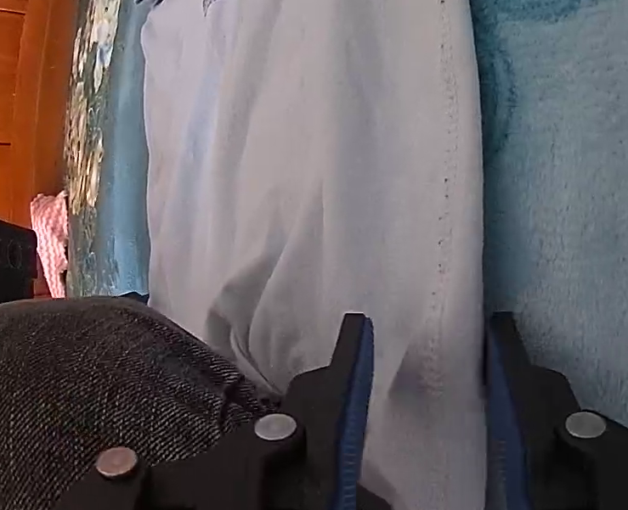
> The spot at (144, 165) to the spot at (10, 27), how far in inches? Reply in plain English.
Roughly 29.0in.
> How far away from the viewer does the spot at (584, 269) sit in inches? Reply in plain English.
Estimated at 3.8in.
> Given the spot at (235, 47) and the spot at (14, 471), return the one farther from the camera. Reply in plain English.
the spot at (235, 47)
> Need the farther of the spot at (144, 165) and the spot at (36, 207) from the camera. Reply in plain English.
The spot at (36, 207), I'd say.
> Report the point-to-point distance between the spot at (14, 471) and the spot at (235, 47). Use inches. Reply in plain English.
About 7.7in, straight-line.
